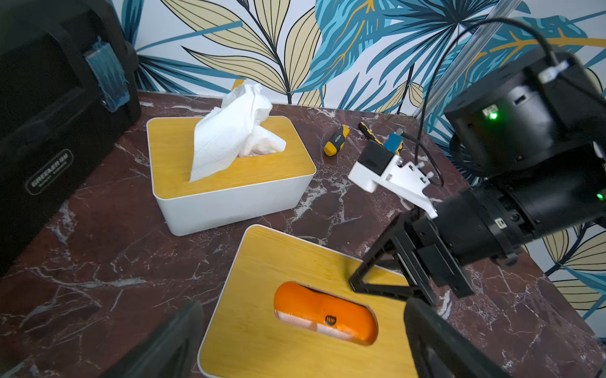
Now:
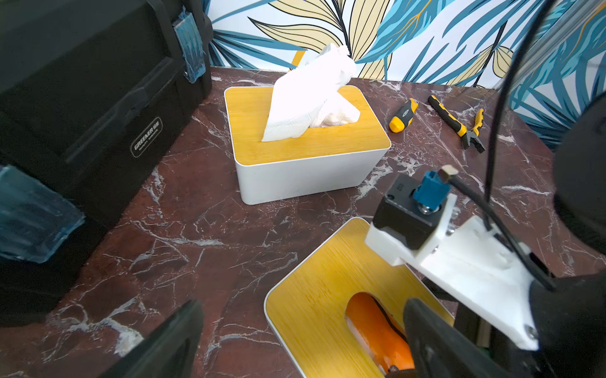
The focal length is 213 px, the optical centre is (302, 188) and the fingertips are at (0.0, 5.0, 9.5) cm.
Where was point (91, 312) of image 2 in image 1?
out of view
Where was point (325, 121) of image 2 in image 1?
[254, 150]
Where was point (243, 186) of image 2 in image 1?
[168, 218]
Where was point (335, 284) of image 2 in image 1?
[260, 299]
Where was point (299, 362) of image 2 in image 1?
out of view
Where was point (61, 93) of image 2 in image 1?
out of view
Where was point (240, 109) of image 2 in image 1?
[162, 141]
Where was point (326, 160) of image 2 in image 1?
[254, 188]
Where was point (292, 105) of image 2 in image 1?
[214, 139]
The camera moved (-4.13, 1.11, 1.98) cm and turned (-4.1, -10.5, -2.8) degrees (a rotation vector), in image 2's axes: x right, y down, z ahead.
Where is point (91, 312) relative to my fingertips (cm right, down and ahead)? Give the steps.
Match in image 1: out of view, so can't triangulate
Depth ≈ 21.9 cm
Right of the camera ≈ -21.8 cm
Down from the camera ≈ 12.1 cm
From the fingertips = (right, down, depth) - fingertips = (-21.8, 12.1, 21.9) - (0.0, 5.0, 9.5) = (-21.8, 7.1, 12.4) cm
Is that point where the fingertips would close? no
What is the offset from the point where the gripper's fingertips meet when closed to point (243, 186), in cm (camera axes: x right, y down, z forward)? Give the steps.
Match in image 1: (168, 218)
Lens distortion: small
Corrected for the turn = (168, 218) rotated by (4.1, 10.5, 2.8) degrees = (217, 196)
Parallax in x = 217 - 243 = -26 px
Pixels from centre = 217 - 302 = -85 px
Depth = (focal length * move right - pixels from centre * move ahead) / parallax = (213 * (-4.13) - (-85) * 1.98) / (-26) = (-879.69 - (-168.3)) / (-26) = -711.39 / (-26) = 27.4 cm
Right of the camera = (x - centre x) * depth / focal length = (243 - 302) * 27.4 / 213 = -7.6 cm
Down from the camera = (y - centre y) * depth / focal length = (186 - 188) * 27.4 / 213 = -0.3 cm
From the fingertips = (right, down, depth) - fingertips = (-7.6, -0.3, 27.4) - (0.0, 5.0, 9.5) = (-7.6, -5.3, 17.9) cm
Is that point where the fingertips would close? no
